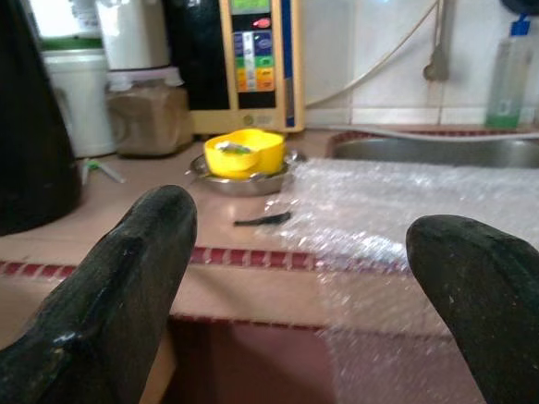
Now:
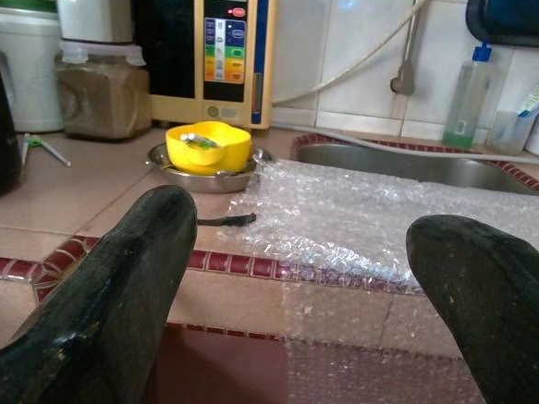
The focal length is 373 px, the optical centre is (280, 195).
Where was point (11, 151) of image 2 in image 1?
[72, 174]
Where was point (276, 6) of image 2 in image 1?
[299, 11]
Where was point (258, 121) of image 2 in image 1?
[292, 124]
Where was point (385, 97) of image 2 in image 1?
[420, 86]
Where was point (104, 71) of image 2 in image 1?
[147, 95]
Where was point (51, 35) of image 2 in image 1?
[99, 68]
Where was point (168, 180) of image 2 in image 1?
[210, 188]
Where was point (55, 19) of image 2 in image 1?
[102, 54]
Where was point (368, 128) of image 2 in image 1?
[405, 120]
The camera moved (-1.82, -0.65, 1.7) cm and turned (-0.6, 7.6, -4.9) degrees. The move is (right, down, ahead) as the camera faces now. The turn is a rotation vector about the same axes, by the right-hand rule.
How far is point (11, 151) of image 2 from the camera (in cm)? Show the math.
Match in image 1: (72, 174)
Lens distortion: small
Without the rotation = (72, 174) rotated by (0.6, -7.6, 4.9) degrees = (4, 146)
Shift in x = 4 - 11 = -7 px, too small to triangulate
Depth ≈ 40.1 cm
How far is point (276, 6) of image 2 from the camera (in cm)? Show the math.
Match in image 1: (299, 11)
Lens distortion: small
Without the rotation = (299, 11) rotated by (0.6, -7.6, 4.9) degrees = (265, 6)
Shift in x = 265 - 276 = -11 px
Pixels from centre = 265 - 280 = -15 px
Depth = (focal length × move right - pixels from centre × move ahead) / shift = (373 × (-1.82) - (-15) × 1.7) / (-11) = (-678.86 - (-25.5)) / (-11) = -653.36 / (-11) = 59.4 cm
